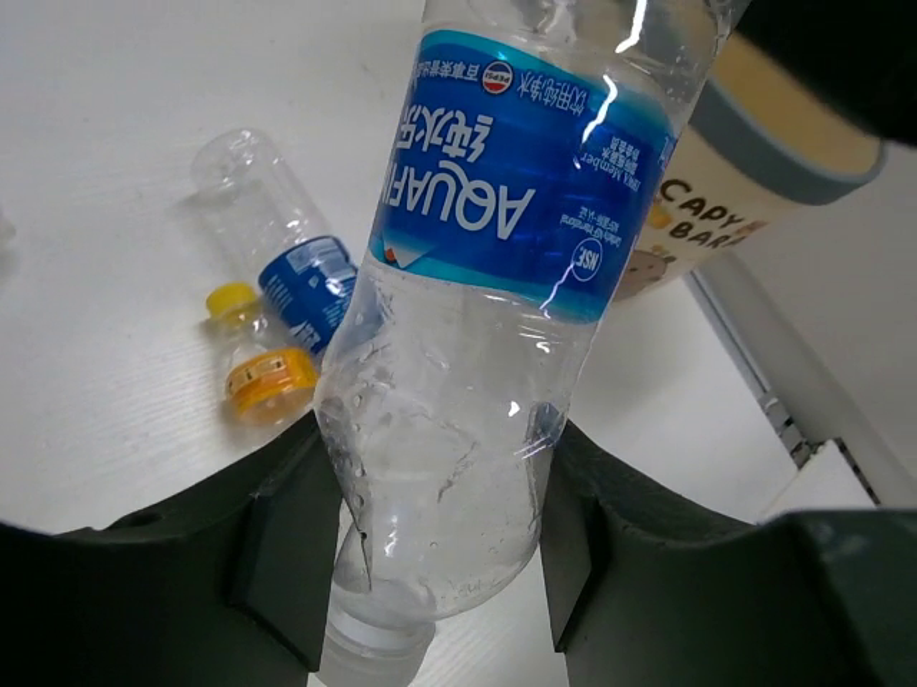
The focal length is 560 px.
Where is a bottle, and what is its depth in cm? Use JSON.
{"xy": [493, 272], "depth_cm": 9.8}
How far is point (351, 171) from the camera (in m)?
0.49
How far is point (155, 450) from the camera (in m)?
0.34
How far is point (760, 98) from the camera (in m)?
0.49
